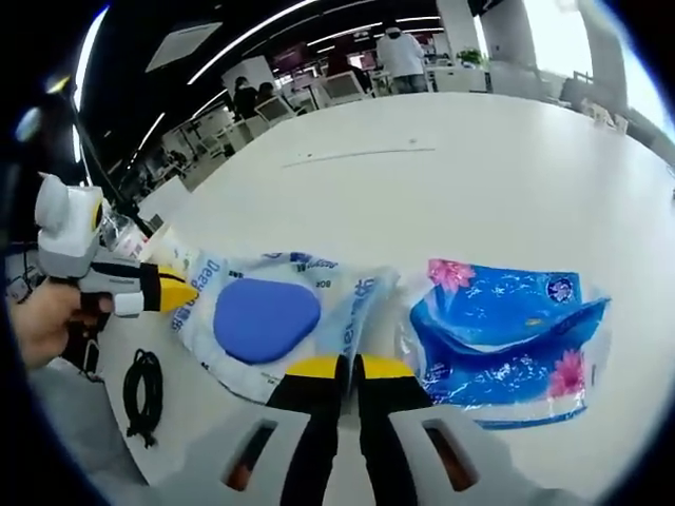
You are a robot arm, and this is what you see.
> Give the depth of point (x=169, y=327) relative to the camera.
0.21 metres
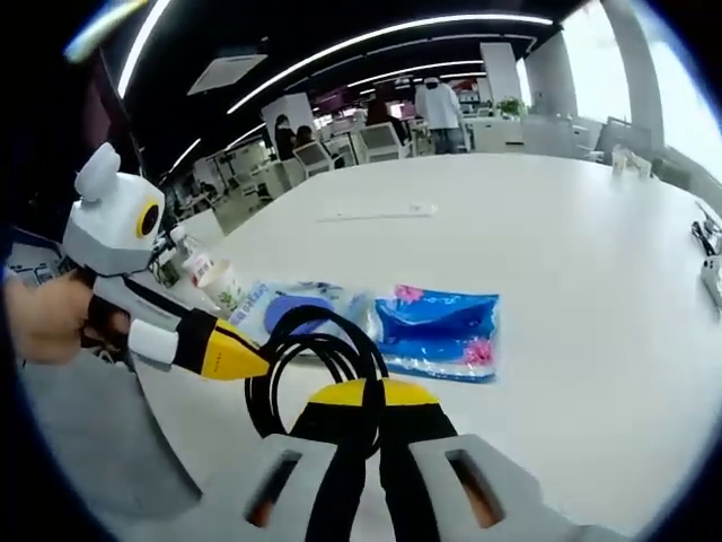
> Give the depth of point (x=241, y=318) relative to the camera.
0.32 metres
